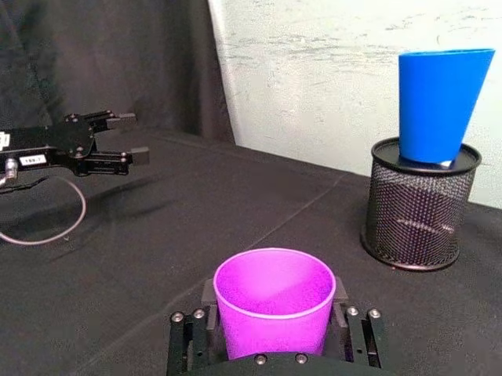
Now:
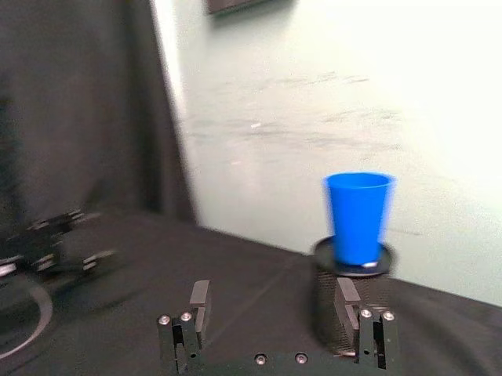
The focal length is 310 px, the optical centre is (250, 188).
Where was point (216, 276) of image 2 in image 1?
[256, 190]
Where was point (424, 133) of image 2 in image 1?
out of view
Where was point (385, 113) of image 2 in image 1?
[469, 11]
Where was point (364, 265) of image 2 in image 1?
[438, 163]
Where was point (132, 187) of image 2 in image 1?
[171, 110]
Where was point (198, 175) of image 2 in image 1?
[238, 101]
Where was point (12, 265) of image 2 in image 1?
[46, 155]
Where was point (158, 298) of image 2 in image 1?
[194, 206]
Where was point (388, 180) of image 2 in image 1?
[488, 51]
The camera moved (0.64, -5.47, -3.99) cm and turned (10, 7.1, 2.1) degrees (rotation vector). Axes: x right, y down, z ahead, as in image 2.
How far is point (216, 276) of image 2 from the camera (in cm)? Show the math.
Match in image 1: (256, 190)
Lens distortion: small
Without the rotation = (256, 190) rotated by (-10, -7.1, -2.1) degrees = (218, 245)
Disparity in y = 245 − 276 = -31 px
Pixels from centre = 245 − 188 = 57 px
Depth = (focal length × move down − pixels from centre × move ahead) ÷ disparity = (310 × (-5.47) − 57 × (-3.99)) ÷ (-31) = (-1695.7 − (-227.43)) ÷ (-31) = -1468.27 ÷ (-31) = 47.4 cm
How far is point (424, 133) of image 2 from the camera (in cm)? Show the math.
Match in image 1: out of view, so can't triangulate
Depth ≈ 59.4 cm
